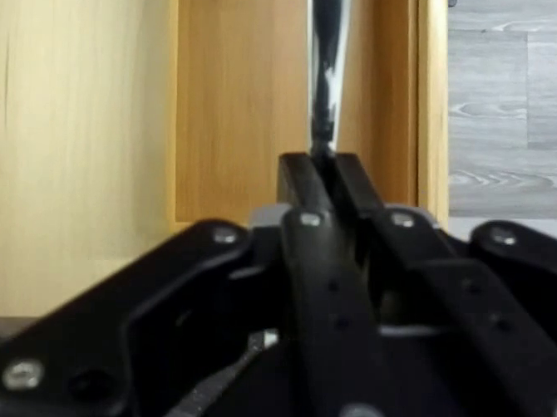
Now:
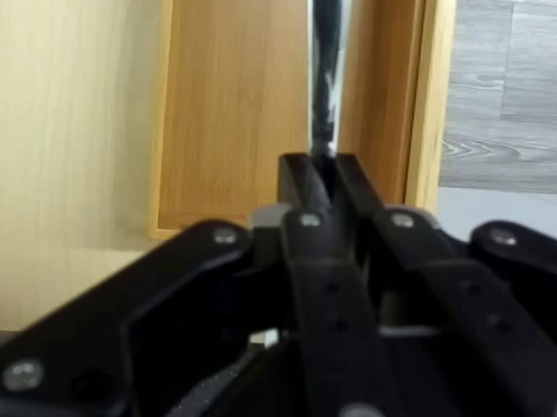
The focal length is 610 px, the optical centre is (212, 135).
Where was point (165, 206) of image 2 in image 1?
[182, 210]
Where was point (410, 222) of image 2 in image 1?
on the gripper
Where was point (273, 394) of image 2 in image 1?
on the gripper
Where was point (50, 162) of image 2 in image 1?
[71, 175]
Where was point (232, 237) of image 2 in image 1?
on the gripper
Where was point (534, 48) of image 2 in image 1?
[554, 75]
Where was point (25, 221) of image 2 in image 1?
[49, 234]
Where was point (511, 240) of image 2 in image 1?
on the gripper
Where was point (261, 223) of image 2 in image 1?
on the gripper
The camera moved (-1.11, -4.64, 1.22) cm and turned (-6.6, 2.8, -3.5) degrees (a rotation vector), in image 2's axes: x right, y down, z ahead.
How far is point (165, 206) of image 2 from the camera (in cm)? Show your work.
Match in image 1: (182, 210)
Lens distortion: small
With the camera's turn undone = (182, 210) rotated by (6.6, -2.8, 3.5) degrees = (150, 137)
Shift in y = 137 - 206 = -69 px
Pixels from centre = 137 - 135 = 2 px
Depth = (focal length * move down - pixels from centre * move ahead) / shift = (610 * (-4.64) - 2 * 1.22) / (-69) = (-2830.4 - 2.44) / (-69) = -2832.84 / (-69) = 41.1 cm
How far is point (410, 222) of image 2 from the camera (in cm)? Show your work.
Match in image 1: it moves with the camera, so can't triangulate
Depth: about 12.7 cm
